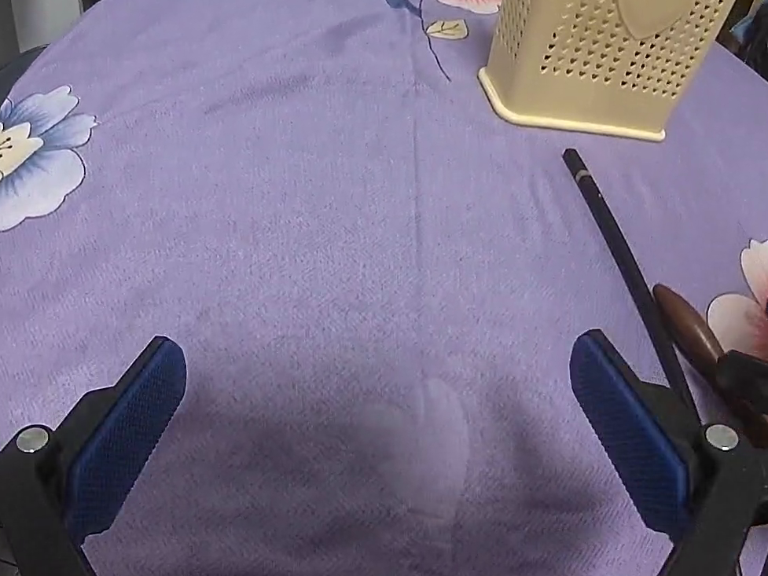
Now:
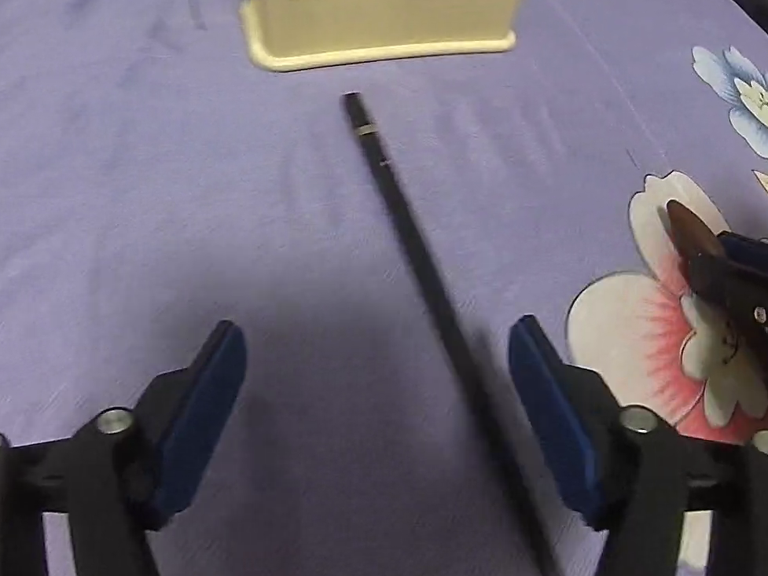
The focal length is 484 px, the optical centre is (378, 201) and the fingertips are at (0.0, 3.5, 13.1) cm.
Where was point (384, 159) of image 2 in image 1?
[599, 193]
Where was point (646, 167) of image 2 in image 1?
[750, 234]
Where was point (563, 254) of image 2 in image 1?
[702, 276]
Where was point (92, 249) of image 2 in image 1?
[402, 213]
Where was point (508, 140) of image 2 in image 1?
[666, 201]
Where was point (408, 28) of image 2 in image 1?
[602, 112]
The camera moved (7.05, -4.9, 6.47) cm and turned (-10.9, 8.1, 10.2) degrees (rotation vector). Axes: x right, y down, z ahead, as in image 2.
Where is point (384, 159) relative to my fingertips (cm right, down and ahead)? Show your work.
Match in image 1: (599, 193)
Lens distortion: too large to triangulate
Depth ≈ 17.3 cm
Right of the camera = (x - centre x) × depth / focal length = (384 - 378) × 17.3 / 484 = 0.2 cm
Down from the camera = (y - centre y) × depth / focal length = (159 - 201) × 17.3 / 484 = -1.5 cm
Offset = (right, down, depth) - fingertips = (0.2, -1.5, 17.3) - (0.0, 3.5, 13.1) = (0.2, -5.0, 4.2) cm
Between the fingers? no
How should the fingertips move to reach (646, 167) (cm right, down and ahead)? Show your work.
Match in image 1: (750, 234)
Lens distortion: large, but it mostly cancels out here
Corrected for the turn = (750, 234) rotated by (10.9, -8.1, -10.2) degrees = (649, 87)
Shift in y = 87 - 167 = -80 px
Pixels from centre = 87 - 201 = -114 px
Depth = (focal length × move down - pixels from centre × move ahead) / shift = (484 × (-4.9) - (-114) × 6.47) / (-80) = (-2371.6 - (-737.58)) / (-80) = -1634.02 / (-80) = 20.4 cm
Right of the camera ≈ 12.7 cm
Down from the camera ≈ -1.6 cm
Offset = (right, down, depth) - fingertips = (12.7, -1.6, 20.4) - (0.0, 3.5, 13.1) = (12.7, -5.1, 7.3) cm
Between the fingers? no
